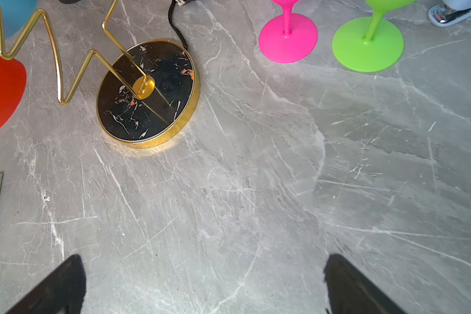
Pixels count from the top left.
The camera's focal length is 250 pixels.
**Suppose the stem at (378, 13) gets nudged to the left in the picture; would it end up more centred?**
yes

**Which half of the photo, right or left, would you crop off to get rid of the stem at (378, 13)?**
right

